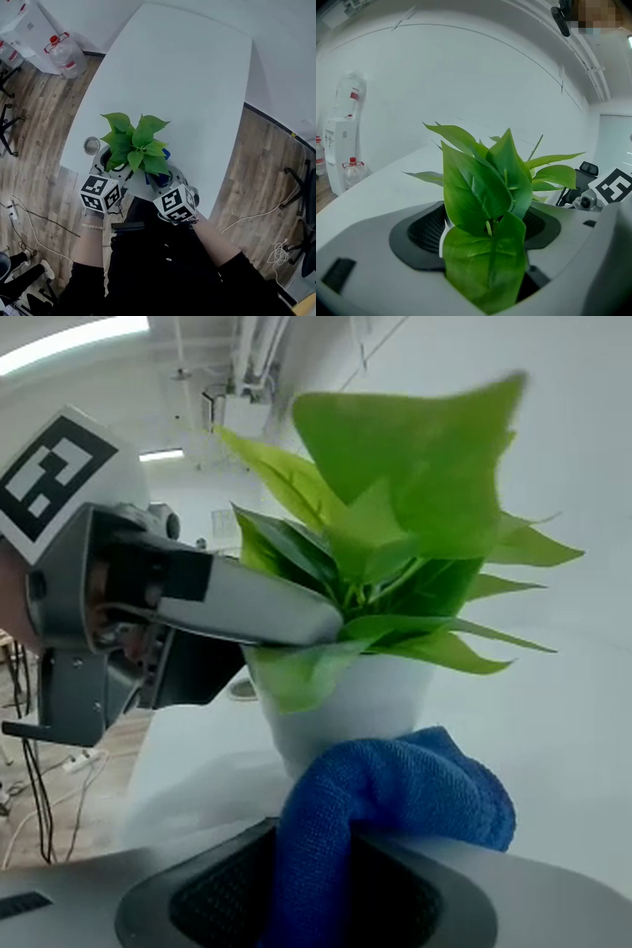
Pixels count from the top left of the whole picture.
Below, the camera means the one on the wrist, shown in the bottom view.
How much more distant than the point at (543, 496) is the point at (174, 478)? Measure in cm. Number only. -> 403.4
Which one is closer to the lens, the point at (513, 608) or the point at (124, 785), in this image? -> point at (513, 608)
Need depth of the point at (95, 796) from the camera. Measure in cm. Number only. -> 104.8
